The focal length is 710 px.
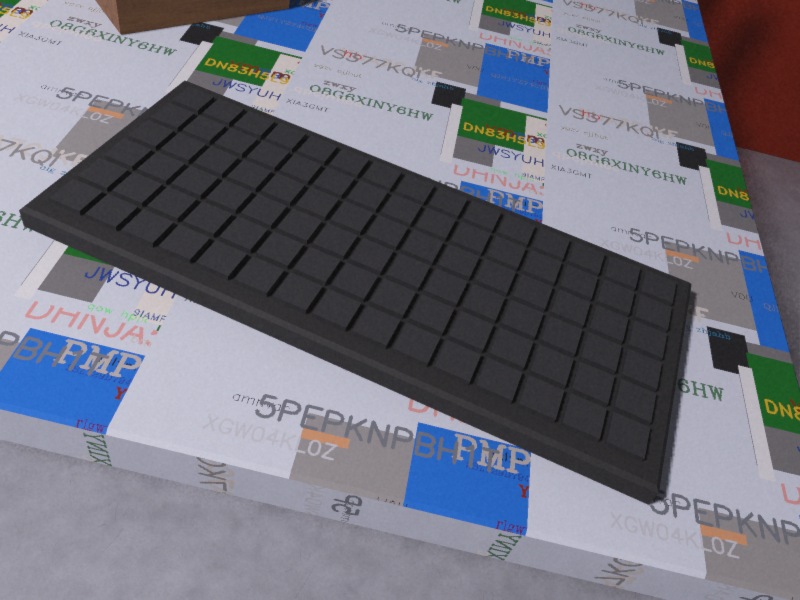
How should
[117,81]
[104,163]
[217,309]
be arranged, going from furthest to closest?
[117,81]
[104,163]
[217,309]

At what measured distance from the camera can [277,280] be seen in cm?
31.3

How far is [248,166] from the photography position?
0.358 m

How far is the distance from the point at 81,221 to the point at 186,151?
0.066 m

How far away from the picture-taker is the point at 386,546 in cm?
118.4

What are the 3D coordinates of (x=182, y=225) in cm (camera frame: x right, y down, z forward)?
(-10.1, -3.5, 32.7)

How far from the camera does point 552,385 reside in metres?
0.300

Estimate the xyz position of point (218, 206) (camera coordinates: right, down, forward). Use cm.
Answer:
(-8.7, -4.5, 33.9)

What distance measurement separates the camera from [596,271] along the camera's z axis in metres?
0.352

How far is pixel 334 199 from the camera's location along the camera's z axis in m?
0.353

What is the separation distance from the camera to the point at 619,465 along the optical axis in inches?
11.14

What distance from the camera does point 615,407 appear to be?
29.9 centimetres

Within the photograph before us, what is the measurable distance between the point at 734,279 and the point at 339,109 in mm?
250

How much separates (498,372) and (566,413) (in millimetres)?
32

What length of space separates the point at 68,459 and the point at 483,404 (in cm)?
109.7

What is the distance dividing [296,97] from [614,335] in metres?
0.240

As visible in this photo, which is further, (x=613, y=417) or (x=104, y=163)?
(x=104, y=163)

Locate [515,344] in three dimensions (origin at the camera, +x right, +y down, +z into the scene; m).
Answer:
(0.051, 0.020, 0.311)

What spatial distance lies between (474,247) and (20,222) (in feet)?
0.705

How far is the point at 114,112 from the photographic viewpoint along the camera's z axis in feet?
1.292

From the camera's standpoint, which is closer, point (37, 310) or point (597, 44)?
point (37, 310)

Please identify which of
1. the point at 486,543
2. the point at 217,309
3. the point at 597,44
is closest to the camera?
the point at 486,543
